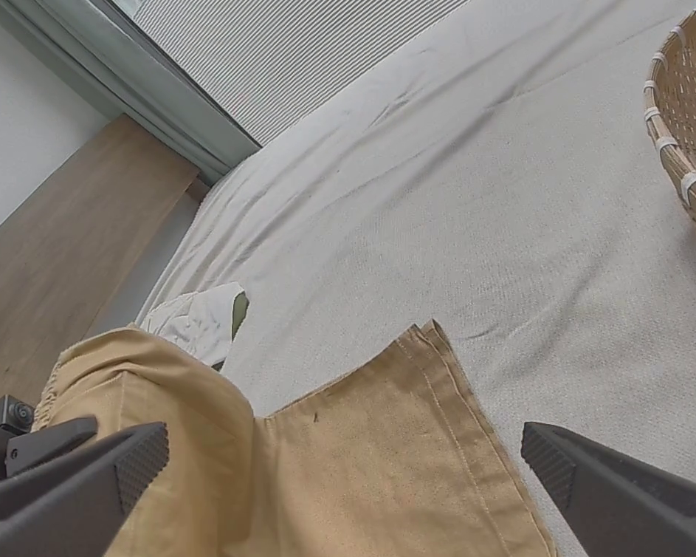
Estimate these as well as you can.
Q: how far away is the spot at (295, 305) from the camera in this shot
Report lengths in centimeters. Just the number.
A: 49.5
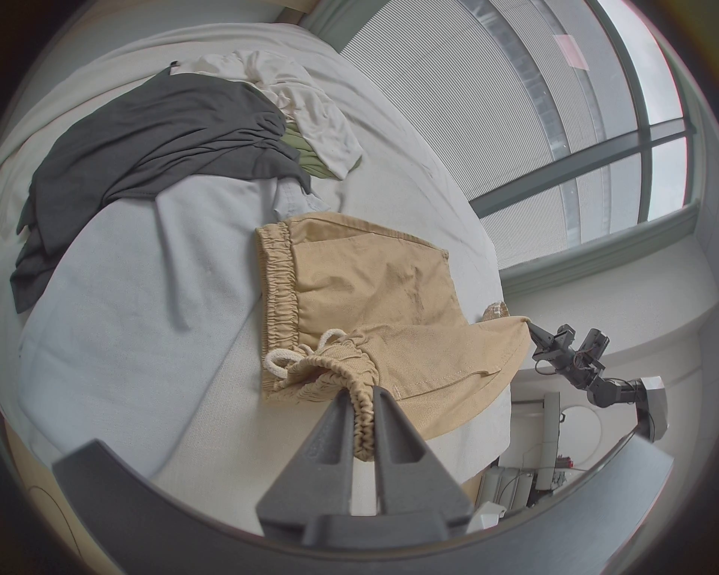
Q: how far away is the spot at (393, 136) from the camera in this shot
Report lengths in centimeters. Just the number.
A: 52.5
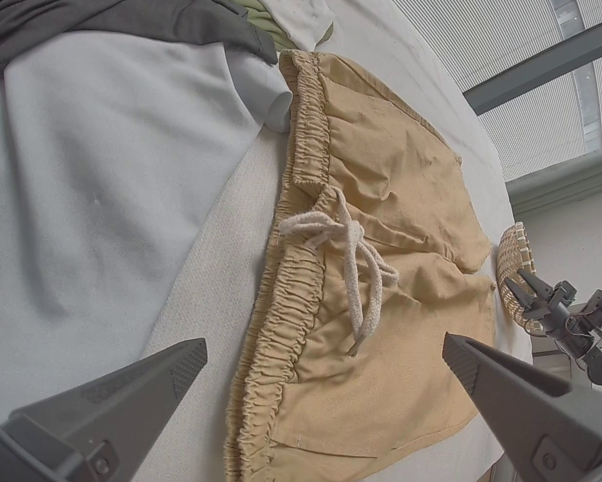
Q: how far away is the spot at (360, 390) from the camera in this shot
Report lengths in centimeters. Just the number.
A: 18.2
